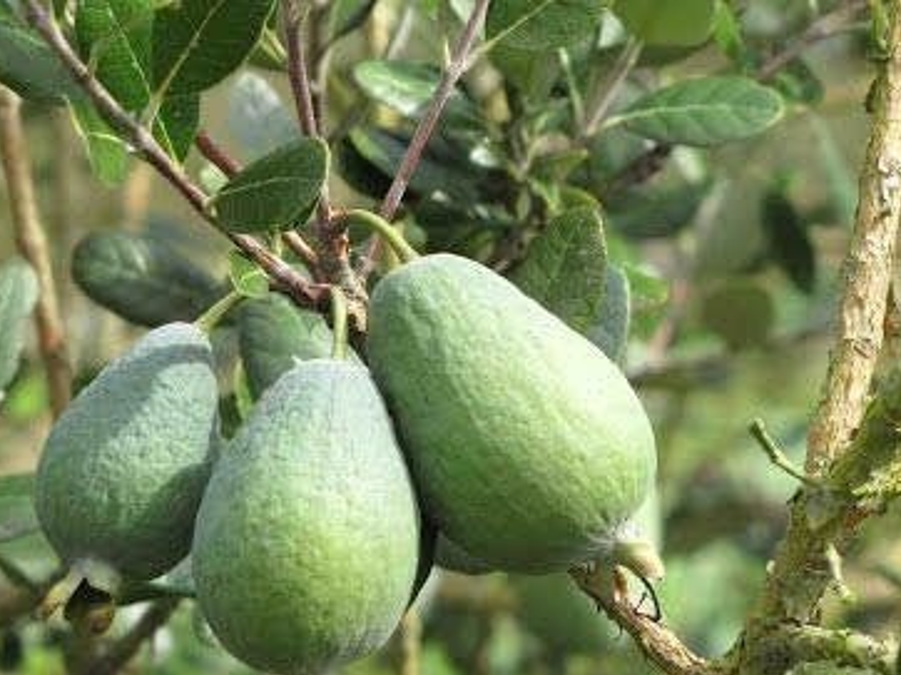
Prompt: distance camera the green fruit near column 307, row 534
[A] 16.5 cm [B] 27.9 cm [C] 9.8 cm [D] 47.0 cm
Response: D

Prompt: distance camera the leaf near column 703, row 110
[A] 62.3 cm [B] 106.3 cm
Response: A

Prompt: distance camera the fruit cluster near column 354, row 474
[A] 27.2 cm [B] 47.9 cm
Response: B

